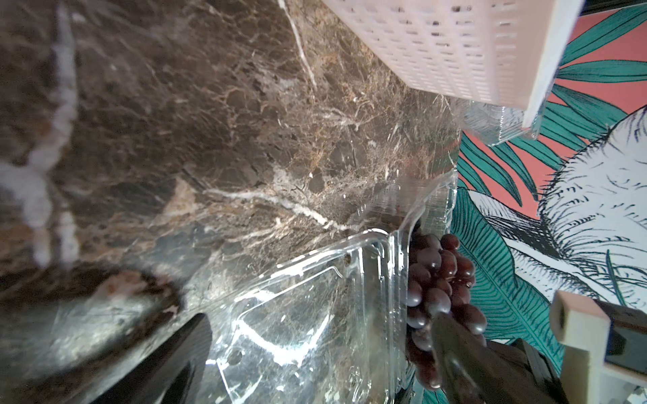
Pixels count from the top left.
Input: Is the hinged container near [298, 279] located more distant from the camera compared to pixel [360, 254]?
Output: nope
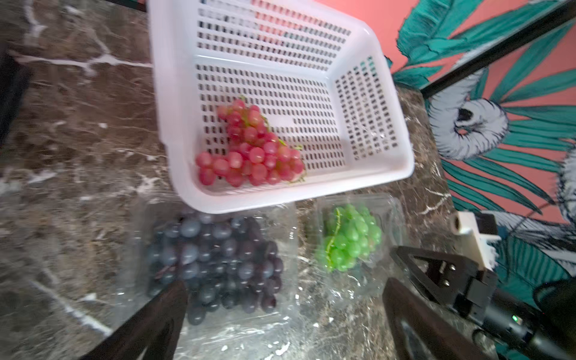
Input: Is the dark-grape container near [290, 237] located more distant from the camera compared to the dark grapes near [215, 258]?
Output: yep
